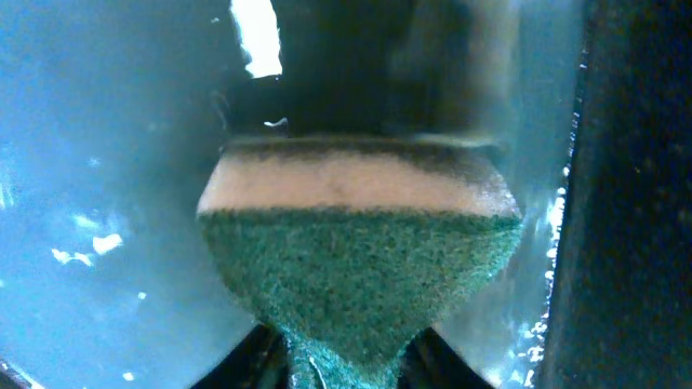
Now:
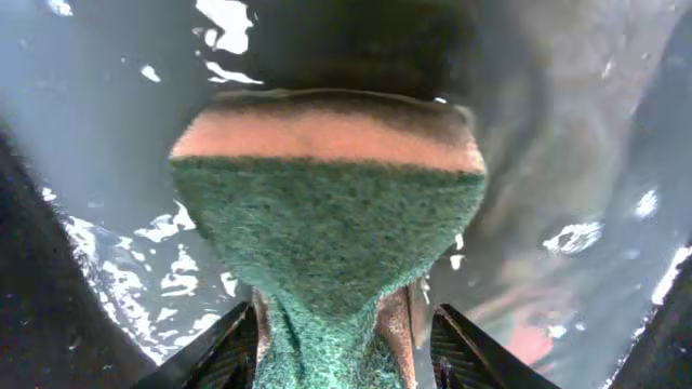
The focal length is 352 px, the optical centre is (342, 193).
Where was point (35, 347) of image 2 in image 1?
out of view
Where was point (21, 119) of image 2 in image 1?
out of view
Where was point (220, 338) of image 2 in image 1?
on the gripper
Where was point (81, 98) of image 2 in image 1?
out of view
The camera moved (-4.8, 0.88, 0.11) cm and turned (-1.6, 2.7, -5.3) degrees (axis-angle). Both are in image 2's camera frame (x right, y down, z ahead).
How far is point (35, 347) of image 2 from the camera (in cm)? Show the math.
Same point in image 1: out of view, so can't triangulate
Depth by eye ≈ 8.6 cm
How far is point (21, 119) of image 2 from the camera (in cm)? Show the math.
Same point in image 1: out of view, so can't triangulate
Depth by eye ≈ 7.6 cm
